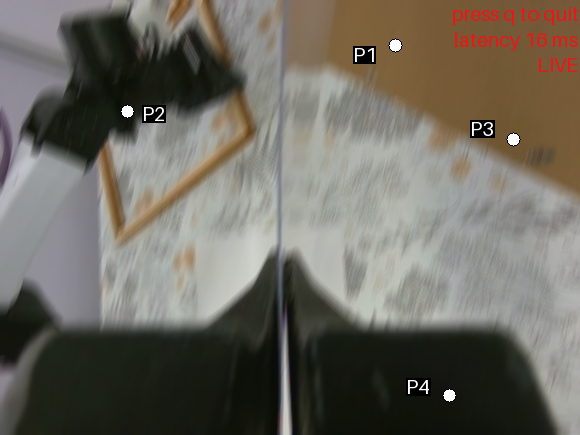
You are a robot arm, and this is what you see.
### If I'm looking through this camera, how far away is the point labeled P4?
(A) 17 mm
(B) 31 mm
B

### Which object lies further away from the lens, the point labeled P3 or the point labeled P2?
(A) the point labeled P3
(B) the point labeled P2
B

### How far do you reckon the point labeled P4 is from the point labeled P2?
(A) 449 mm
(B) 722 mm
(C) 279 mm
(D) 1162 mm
A

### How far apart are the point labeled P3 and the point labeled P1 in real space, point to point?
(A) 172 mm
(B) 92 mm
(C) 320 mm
A

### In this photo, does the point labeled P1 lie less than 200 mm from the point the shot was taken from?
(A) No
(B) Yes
A

